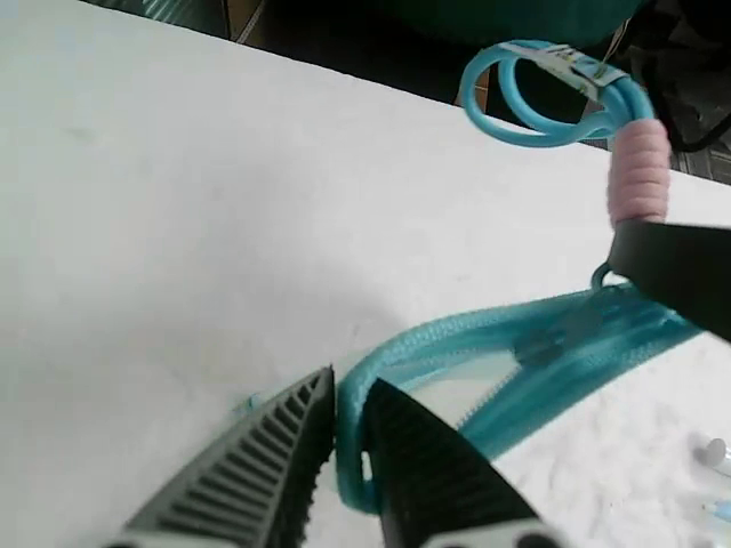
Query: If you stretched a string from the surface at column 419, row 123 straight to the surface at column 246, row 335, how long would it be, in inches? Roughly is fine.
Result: 8 in
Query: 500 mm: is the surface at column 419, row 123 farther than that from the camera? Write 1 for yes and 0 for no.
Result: 0
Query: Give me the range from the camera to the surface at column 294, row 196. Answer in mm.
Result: 347 mm
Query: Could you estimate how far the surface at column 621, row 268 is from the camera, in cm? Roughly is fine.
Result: 13 cm
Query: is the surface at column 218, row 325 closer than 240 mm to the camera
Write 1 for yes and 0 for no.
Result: 0
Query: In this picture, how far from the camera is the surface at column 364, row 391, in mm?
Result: 122 mm
